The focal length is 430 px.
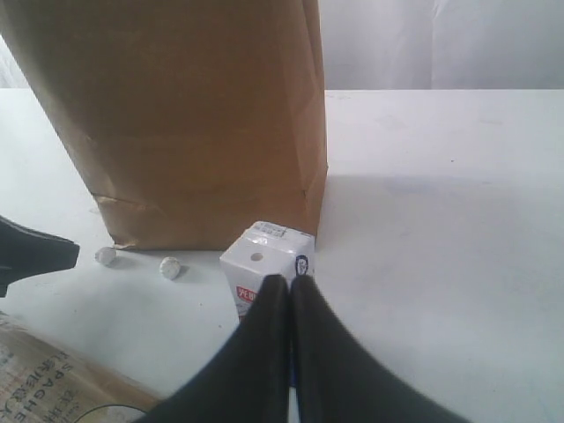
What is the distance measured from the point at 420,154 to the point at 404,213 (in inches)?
4.74

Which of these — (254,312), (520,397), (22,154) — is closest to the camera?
(254,312)

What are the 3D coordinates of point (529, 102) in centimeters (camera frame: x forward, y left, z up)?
(60.5, -34.3, 12.4)

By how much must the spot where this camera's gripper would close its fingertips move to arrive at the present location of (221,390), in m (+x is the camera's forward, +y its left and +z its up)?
(-0.056, 0.008, 0.003)

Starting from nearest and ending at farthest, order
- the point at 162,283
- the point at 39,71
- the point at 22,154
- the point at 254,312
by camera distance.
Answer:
1. the point at 254,312
2. the point at 39,71
3. the point at 162,283
4. the point at 22,154

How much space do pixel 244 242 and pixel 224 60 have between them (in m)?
0.124

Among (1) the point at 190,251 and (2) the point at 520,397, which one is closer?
(2) the point at 520,397

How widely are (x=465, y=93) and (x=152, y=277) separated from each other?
1.702 feet

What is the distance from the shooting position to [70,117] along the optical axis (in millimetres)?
352

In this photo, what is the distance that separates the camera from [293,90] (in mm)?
316

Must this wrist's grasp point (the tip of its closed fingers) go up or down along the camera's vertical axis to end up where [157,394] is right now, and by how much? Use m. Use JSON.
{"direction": "down", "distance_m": 0.110}

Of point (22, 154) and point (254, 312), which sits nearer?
point (254, 312)

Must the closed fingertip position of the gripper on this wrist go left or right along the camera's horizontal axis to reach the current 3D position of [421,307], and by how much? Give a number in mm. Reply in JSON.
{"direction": "right", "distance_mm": 111}

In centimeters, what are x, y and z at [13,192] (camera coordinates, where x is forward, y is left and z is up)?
(57.5, 35.0, 0.0)

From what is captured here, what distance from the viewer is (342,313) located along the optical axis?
0.347 m

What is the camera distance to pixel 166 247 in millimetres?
438

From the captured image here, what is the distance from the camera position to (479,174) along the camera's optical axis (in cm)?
47.9

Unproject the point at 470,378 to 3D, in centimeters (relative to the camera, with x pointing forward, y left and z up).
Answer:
(29.0, -12.5, -12.3)

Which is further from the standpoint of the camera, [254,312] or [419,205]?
[419,205]

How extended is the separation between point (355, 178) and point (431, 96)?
24.9cm

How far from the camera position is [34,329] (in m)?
0.375

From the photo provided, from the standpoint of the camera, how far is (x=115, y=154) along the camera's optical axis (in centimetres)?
36.9

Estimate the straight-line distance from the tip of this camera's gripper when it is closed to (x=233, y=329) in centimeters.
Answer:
24.3

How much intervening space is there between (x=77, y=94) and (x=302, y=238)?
0.205 metres

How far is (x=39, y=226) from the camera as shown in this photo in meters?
0.505

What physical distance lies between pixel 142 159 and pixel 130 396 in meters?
0.180

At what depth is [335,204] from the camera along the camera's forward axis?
18.37 inches
